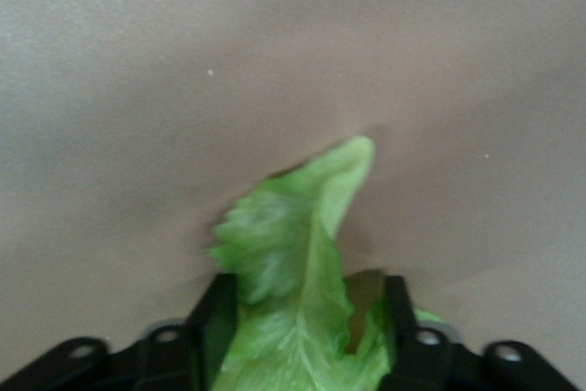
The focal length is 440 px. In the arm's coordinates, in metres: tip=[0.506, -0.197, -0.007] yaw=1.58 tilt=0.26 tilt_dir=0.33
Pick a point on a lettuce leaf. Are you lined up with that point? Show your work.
Lettuce leaf: at (289, 360)
Spot straight below the gripper: (312, 298)
Gap right in the picture ≈ -0.008 m
Gap up in the picture ≈ -0.005 m
Picture right, in the arm's axes = (cos(yaw), sin(yaw)) = (cos(1.58), sin(1.58)) = (-0.009, 1.000)
Picture up, in the arm's axes = (-sin(yaw), cos(yaw)) = (-1.000, -0.009)
Move = gap right × picture right + gap up × picture up = -0.008 × (-0.009, 1.000) + (-0.005) × (-1.000, -0.009) = (0.005, -0.008) m
Target = tip + move = (0.506, -0.197) + (0.005, -0.008) = (0.511, -0.205) m
Length of the move = √(0.005² + (-0.008)²) = 0.009 m
Lined up (within 0.02 m)? 0.009 < 0.02, so yes
